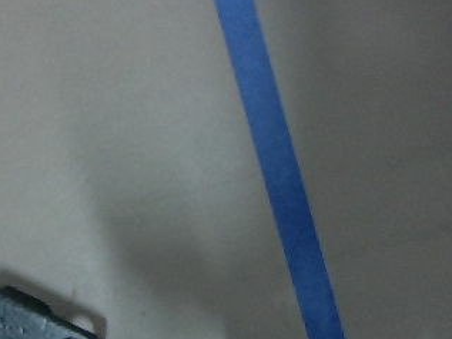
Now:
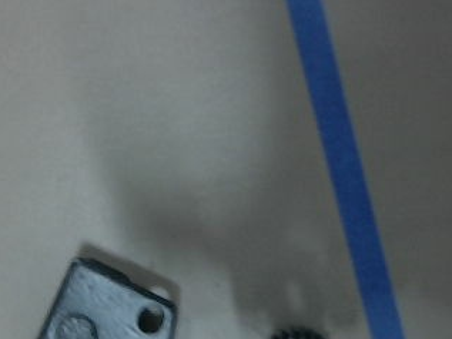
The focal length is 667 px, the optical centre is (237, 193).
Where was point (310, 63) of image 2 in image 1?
[241, 67]
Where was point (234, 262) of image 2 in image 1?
[165, 289]
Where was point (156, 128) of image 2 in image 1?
[75, 142]
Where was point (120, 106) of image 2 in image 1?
[35, 117]
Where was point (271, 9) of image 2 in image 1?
[197, 7]
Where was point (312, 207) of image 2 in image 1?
[250, 227]
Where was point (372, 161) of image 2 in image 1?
[315, 176]
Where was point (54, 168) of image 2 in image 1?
out of view
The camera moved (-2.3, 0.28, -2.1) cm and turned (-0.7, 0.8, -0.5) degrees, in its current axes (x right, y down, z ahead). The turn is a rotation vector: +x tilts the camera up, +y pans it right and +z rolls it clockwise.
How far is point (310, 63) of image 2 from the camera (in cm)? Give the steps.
Match in image 1: (241, 67)
Lens distortion: small
Corrected for the turn = (241, 67) rotated by (0.7, -0.8, 0.5) degrees = (233, 59)
Shift in x = 233 - 310 = -77 px
Pixels from centre = 233 - 237 = -4 px
Depth = (focal length × move right - pixels from centre × move ahead) / shift = (667 × (-2.3) - (-4) × (-2.1)) / (-77) = (-1534.1 - 8.4) / (-77) = -1542.5 / (-77) = 20.0 cm
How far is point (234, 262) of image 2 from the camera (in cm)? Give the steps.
Match in image 1: (165, 289)
Lens distortion: small
Corrected for the turn = (165, 289) rotated by (0.7, -0.8, 0.5) degrees = (155, 280)
Shift in x = 155 - 234 = -79 px
Pixels from centre = 155 - 237 = -82 px
Depth = (focal length × move right - pixels from centre × move ahead) / shift = (667 × (-2.3) - (-82) × (-2.1)) / (-79) = (-1534.1 - 172.2) / (-79) = -1706.3 / (-79) = 21.6 cm
